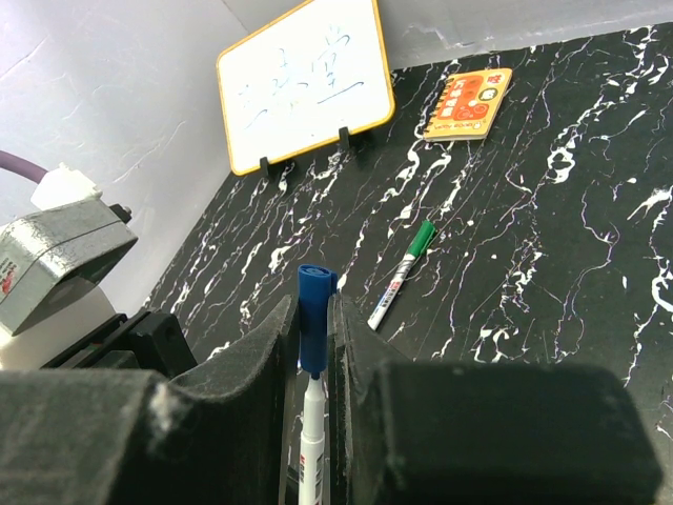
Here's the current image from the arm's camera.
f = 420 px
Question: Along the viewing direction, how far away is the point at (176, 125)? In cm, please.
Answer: 71.3cm

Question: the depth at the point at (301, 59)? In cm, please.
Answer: 60.2cm

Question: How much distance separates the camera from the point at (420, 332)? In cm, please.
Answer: 37.6cm

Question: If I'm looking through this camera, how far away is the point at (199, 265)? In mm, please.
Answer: 655mm

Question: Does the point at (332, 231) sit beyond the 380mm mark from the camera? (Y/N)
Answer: Y

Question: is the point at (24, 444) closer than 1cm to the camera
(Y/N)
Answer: N

